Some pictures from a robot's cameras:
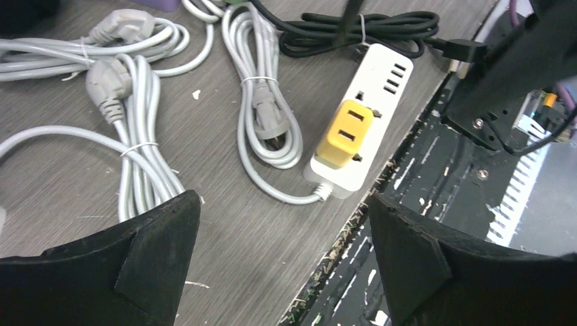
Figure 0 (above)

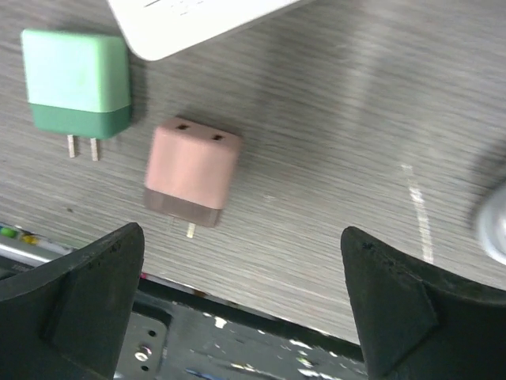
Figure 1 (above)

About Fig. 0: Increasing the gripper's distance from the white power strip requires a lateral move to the left.
